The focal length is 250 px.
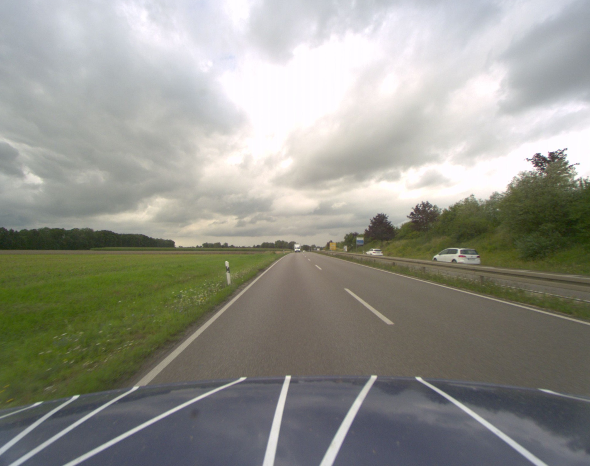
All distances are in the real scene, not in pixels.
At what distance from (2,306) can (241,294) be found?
6.00 meters

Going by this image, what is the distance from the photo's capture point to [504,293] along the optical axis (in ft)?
28.9

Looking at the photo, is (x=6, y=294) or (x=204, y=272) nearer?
(x=6, y=294)

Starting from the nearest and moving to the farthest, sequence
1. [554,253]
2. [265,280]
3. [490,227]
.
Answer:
[265,280] → [554,253] → [490,227]

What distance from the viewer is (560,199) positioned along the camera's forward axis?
21.6 meters

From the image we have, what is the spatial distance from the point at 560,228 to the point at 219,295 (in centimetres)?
2826

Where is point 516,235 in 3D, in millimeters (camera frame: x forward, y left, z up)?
(24106, -20416, -343)

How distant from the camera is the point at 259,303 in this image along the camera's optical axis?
750 cm

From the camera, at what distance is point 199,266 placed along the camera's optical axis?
57.1 ft

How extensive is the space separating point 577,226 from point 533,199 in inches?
142

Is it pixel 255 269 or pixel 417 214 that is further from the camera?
pixel 417 214

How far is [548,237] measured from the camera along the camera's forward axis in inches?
869

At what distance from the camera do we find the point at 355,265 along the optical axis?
20.8 metres

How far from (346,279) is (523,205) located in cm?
2042

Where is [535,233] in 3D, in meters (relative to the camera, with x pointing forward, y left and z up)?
(22.94, -21.11, -0.18)

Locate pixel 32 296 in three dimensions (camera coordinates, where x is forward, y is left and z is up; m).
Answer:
(6.69, 7.25, -1.76)

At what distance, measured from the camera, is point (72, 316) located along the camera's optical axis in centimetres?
615

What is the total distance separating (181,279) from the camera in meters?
12.6

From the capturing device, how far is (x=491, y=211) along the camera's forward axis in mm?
34734

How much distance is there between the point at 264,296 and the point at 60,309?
5472 mm

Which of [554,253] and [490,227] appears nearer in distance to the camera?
[554,253]

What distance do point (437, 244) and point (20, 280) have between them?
146 feet

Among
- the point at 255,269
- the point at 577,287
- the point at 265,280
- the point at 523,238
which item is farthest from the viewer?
the point at 523,238
